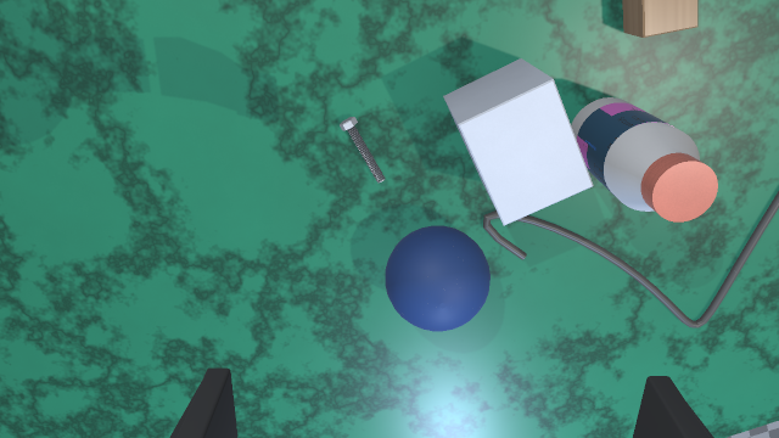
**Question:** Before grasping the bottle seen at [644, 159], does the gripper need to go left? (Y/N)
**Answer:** N

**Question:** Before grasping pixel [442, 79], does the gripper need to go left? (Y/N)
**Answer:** N

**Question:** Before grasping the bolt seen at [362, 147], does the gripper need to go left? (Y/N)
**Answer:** Y

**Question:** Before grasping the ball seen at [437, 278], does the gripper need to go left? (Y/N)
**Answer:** N

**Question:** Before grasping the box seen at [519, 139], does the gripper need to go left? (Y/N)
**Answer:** N

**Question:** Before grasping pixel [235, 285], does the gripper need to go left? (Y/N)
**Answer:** Y

